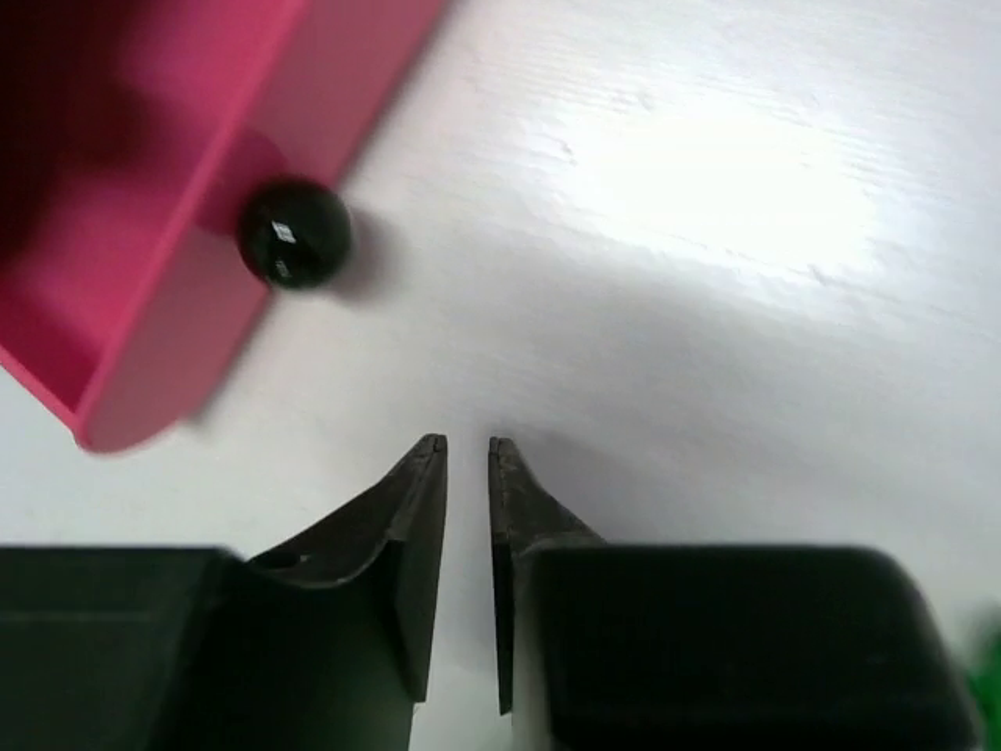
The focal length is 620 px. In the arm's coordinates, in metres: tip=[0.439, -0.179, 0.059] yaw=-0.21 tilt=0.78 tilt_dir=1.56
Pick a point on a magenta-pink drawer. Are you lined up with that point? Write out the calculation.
Magenta-pink drawer: at (150, 113)
Spot straight below the gripper: (499, 419)
Gap right in the image ≈ -0.113 m
Gap up in the image ≈ 0.097 m
Image right, in the arm's axes = (cos(yaw), sin(yaw)) = (cos(-0.21), sin(-0.21)) = (0.978, -0.208)
Image up, in the arm's axes = (-sin(yaw), cos(yaw)) = (0.208, 0.978)
Move = gap right · image right + gap up · image up = -0.113 · (0.978, -0.208) + 0.097 · (0.208, 0.978) = (-0.090, 0.118) m
Goal = tip + move = (0.439, -0.179) + (-0.090, 0.118) = (0.349, -0.061) m
Length of the move = √((-0.090)² + 0.118²) = 0.148 m
Lined up (within 0.02 m)? 0.148 ≥ 0.02, so no
